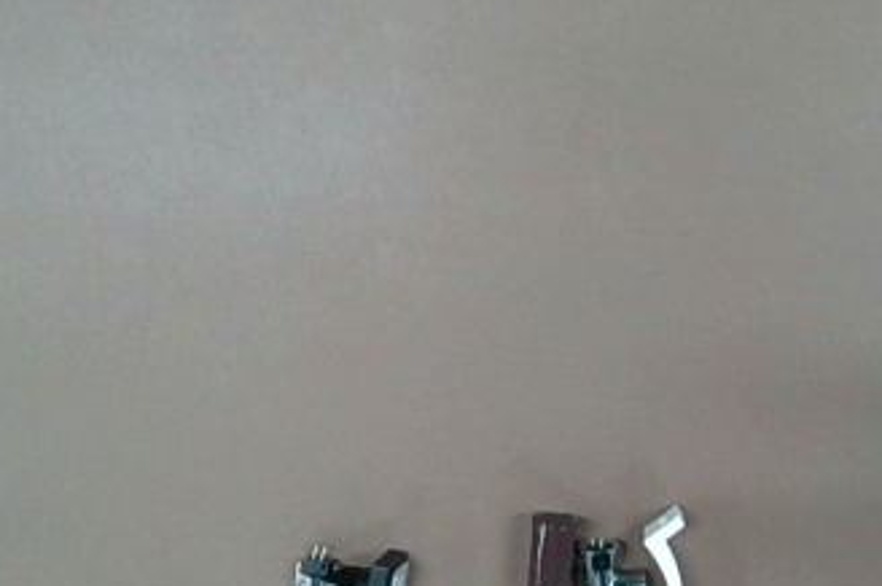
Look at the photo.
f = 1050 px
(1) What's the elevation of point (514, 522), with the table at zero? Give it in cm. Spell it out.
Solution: zero centimetres
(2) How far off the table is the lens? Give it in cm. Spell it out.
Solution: sixty-one centimetres
